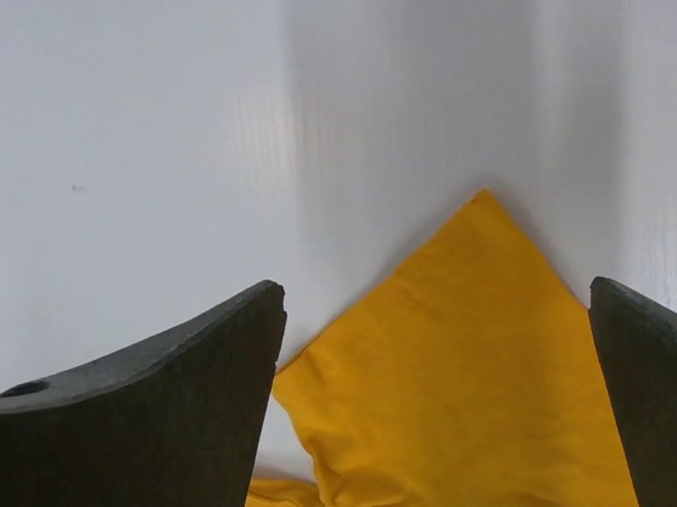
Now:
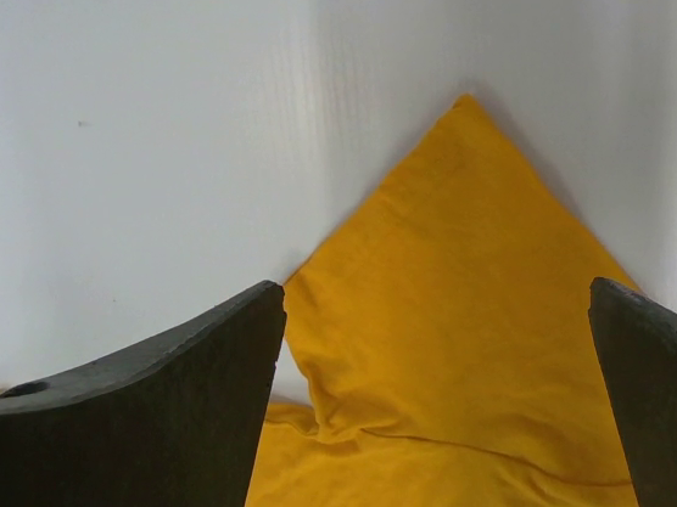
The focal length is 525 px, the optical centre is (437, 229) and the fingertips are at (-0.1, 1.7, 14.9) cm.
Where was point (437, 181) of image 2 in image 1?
[453, 269]
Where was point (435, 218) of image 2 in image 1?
[450, 303]
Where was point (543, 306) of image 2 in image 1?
[554, 390]
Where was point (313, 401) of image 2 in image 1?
[317, 479]
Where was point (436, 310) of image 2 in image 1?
[446, 391]
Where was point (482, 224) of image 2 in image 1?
[496, 311]
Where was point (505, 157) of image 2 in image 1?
[521, 250]
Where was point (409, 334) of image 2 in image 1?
[419, 414]
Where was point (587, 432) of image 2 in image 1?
out of view
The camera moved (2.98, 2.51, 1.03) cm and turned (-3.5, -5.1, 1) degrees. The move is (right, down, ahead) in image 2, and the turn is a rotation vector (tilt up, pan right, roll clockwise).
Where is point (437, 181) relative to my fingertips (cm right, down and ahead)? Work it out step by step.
Same point in image 1: (453, 269)
Lens distortion: small
Without the rotation = (453, 269) rotated by (3.5, 5.1, -1) degrees = (500, 236)
Disparity in x = 500 - 437 = 63 px
Pixels from centre = 500 - 437 = 63 px
Depth = (focal length * move right - pixels from centre * move ahead) / disparity = (525 * 2.98 - 63 * 1.03) / 63 = (1564.5 - 64.89) / 63 = 1499.61 / 63 = 23.8 cm
Right of the camera = (x - centre x) * depth / focal length = (437 - 437) * 23.8 / 525 = 0.0 cm
Down from the camera = (y - centre y) * depth / focal length = (181 - 229) * 23.8 / 525 = -2.2 cm
From the fingertips = (right, down, depth) - fingertips = (0.0, -2.2, 23.8) - (-0.1, 1.7, 14.9) = (0.1, -3.9, 8.9) cm
Between the fingers? no
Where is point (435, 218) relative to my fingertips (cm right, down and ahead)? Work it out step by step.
Same point in image 1: (450, 303)
Lens distortion: small
Without the rotation = (450, 303) rotated by (3.5, 5.1, -1) degrees = (498, 270)
Disparity in x = 498 - 435 = 63 px
Pixels from centre = 498 - 437 = 61 px
Depth = (focal length * move right - pixels from centre * move ahead) / disparity = (525 * 2.98 - 61 * 1.03) / 63 = (1564.5 - 62.83) / 63 = 1501.67 / 63 = 23.8 cm
Right of the camera = (x - centre x) * depth / focal length = (435 - 437) * 23.8 / 525 = -0.1 cm
Down from the camera = (y - centre y) * depth / focal length = (218 - 229) * 23.8 / 525 = -0.5 cm
From the fingertips = (right, down, depth) - fingertips = (-0.1, -0.5, 23.8) - (-0.1, 1.7, 14.9) = (0.0, -2.2, 8.9) cm
Between the fingers? no
